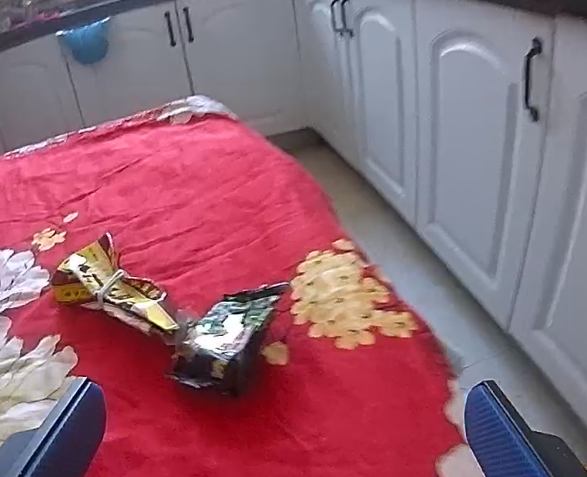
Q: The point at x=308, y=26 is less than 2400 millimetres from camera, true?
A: Yes.
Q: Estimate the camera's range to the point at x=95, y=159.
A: 54.9 centimetres.
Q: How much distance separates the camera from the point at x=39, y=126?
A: 147.1 centimetres.
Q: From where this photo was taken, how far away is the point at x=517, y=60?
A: 62.1 centimetres.
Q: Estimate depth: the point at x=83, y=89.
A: 146.3 centimetres.
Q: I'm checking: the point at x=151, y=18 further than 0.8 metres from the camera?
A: Yes.
